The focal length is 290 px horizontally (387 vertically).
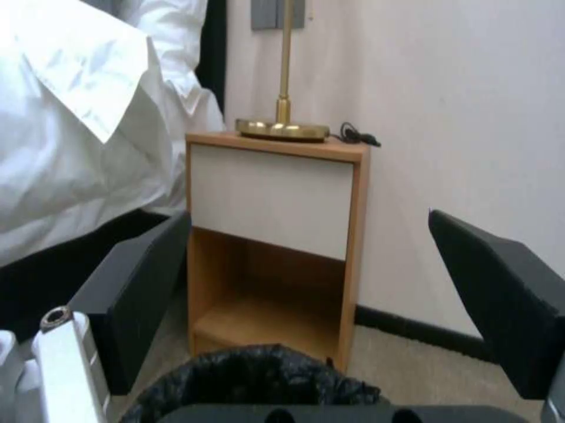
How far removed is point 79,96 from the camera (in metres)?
0.381

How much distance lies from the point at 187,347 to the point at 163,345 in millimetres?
66

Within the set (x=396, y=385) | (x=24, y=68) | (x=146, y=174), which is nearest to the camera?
(x=24, y=68)

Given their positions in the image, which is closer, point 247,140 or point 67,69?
point 67,69

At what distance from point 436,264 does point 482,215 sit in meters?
0.152

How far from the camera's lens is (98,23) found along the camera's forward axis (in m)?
0.407

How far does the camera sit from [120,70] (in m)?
0.405

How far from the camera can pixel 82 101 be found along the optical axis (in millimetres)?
380

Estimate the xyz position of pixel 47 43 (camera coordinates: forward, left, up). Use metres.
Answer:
(0.395, 0.328, 0.177)

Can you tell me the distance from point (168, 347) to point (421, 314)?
73.5 centimetres

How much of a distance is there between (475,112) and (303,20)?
0.502m

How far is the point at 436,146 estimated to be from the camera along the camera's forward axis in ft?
2.547

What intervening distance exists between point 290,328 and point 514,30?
30.25 inches

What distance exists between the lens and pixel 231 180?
0.625 m

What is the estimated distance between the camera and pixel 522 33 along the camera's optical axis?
67.5 cm

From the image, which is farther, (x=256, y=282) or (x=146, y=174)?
(x=256, y=282)

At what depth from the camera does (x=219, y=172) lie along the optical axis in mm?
631

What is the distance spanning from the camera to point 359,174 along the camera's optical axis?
0.538 metres

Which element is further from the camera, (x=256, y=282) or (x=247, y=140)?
(x=256, y=282)

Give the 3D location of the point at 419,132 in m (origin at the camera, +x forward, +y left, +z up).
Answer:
(0.785, -0.367, 0.167)

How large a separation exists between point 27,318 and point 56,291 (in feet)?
0.156

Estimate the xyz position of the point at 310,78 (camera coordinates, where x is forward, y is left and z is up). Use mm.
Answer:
(860, -76, 304)

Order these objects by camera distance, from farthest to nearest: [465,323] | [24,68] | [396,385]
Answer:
[465,323]
[396,385]
[24,68]
